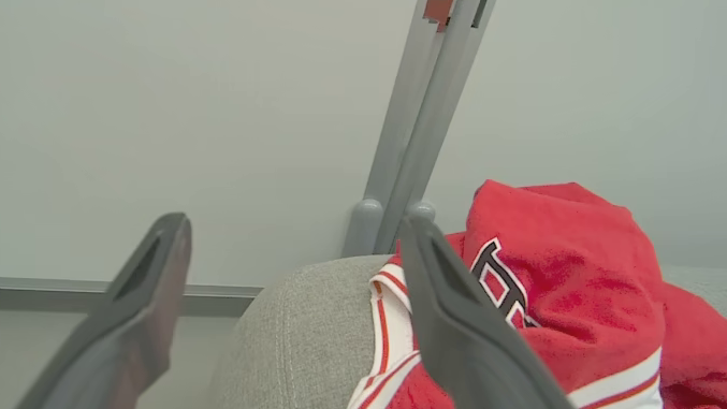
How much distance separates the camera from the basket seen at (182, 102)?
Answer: I can't find the basket in this picture.
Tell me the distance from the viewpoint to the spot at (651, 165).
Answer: 76.8 centimetres.
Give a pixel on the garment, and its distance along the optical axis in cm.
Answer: (556, 305), 27.8 centimetres
